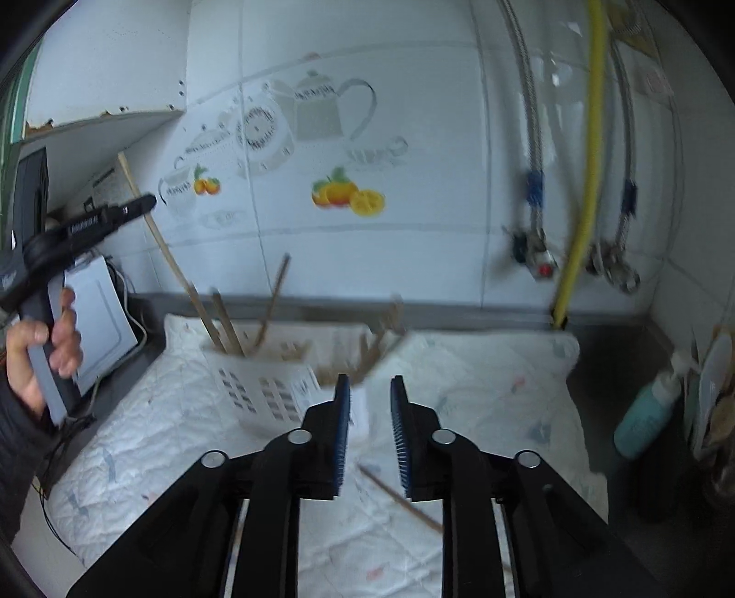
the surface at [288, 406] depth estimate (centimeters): 29.9
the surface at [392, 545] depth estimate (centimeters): 21.1
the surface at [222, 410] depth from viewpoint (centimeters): 38.2
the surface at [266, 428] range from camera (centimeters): 33.4
